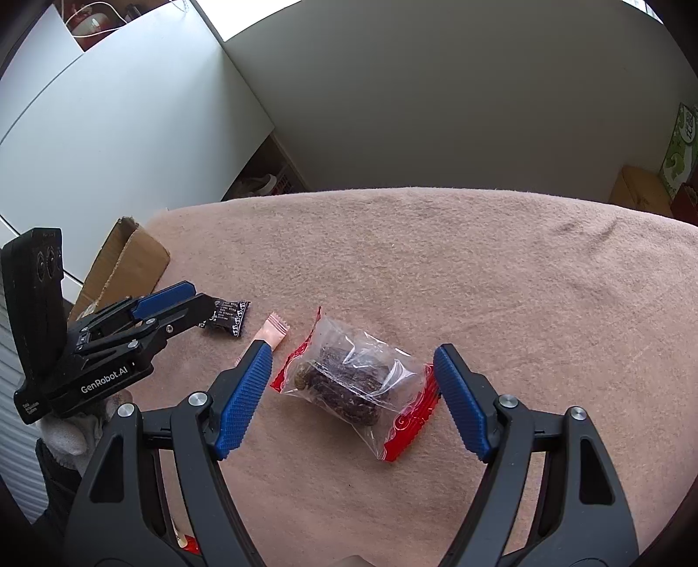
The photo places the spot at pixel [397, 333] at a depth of 14cm.
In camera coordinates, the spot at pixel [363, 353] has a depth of 13cm.
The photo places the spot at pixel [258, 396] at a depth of 9cm.
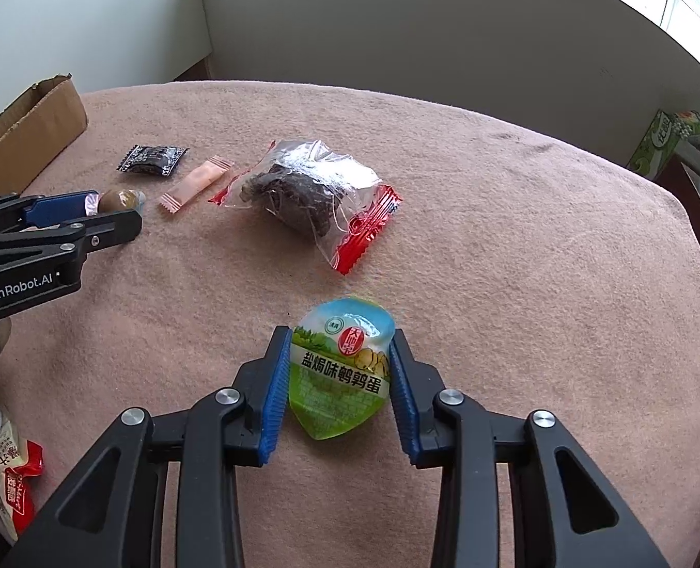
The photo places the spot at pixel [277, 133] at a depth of 19cm.
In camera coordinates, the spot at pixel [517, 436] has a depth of 7cm.
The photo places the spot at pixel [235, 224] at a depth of 16cm.
